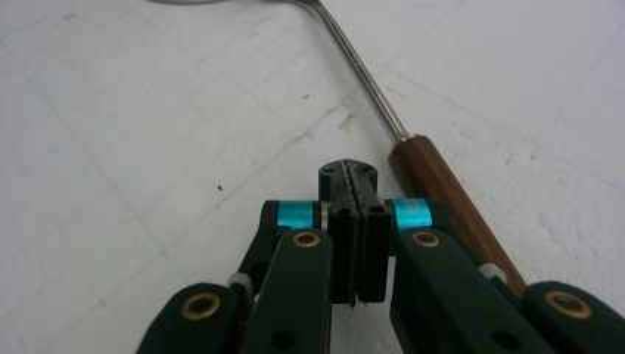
| the spot at column 547, row 232 / the spot at column 263, row 96 distance (cm) | 12.4 |
| depth separation the spot at column 373, row 233 to the spot at column 307, row 188 (cm) | 4.8 |
| lens-to-spot at column 263, row 96 distance (cm) | 15.2 |
